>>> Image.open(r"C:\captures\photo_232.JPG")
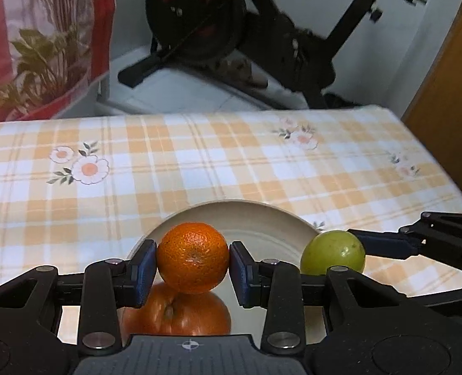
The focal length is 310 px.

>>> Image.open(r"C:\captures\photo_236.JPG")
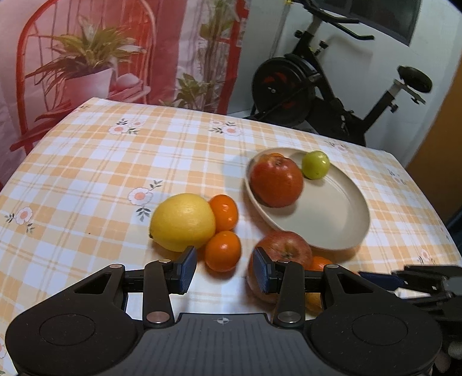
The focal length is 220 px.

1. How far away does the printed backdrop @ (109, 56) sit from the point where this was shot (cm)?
The range from the camera to the printed backdrop @ (109, 56) is 44.7 cm.
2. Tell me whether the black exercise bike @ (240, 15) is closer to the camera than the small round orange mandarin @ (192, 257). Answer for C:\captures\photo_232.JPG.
no
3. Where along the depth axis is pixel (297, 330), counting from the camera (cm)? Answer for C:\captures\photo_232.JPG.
Seen from the camera, pixel (297, 330) lies at a depth of 6.8 cm.
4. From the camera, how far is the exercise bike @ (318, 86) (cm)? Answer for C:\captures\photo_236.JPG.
Along the camera's viewing axis, the exercise bike @ (318, 86) is 115.7 cm out.
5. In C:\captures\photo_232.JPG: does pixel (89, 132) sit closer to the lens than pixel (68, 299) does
no
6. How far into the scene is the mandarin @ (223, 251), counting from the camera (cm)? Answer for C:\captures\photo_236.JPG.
Relative to the camera, the mandarin @ (223, 251) sits at a depth of 19.7 cm.
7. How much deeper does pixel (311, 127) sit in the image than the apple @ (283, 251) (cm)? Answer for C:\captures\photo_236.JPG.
The range offset of pixel (311, 127) beyond the apple @ (283, 251) is 127.2 cm.
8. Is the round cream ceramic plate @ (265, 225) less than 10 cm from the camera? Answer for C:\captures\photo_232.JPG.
no
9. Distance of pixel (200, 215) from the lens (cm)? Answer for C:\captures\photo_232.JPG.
Pixel (200, 215) is at a depth of 26.3 cm.
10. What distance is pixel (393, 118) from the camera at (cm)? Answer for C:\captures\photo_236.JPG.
Pixel (393, 118) lies at roughly 109.2 cm from the camera.
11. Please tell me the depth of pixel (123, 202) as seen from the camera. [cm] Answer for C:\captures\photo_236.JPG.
Pixel (123, 202) is at a depth of 24.8 cm.
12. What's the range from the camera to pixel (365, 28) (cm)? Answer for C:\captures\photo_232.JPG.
The distance between the lens and pixel (365, 28) is 111.7 cm.
